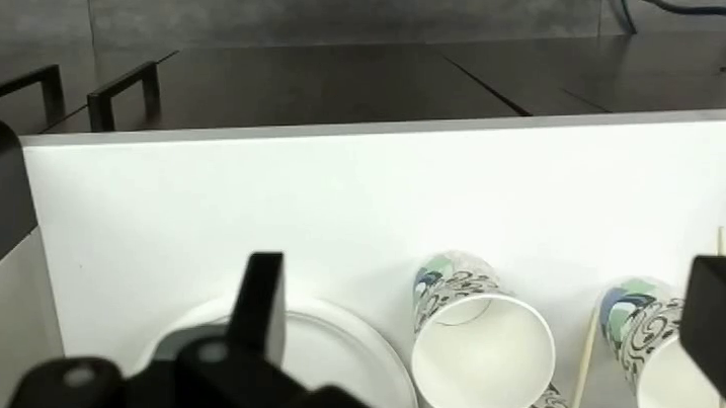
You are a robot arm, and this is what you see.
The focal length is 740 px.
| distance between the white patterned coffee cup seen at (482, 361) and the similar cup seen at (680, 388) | 0.141 m |
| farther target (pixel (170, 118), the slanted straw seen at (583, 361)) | pixel (170, 118) |
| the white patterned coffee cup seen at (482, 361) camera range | 0.517 m |
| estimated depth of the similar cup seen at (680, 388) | 0.526 m |
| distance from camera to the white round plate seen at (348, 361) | 0.573 m |
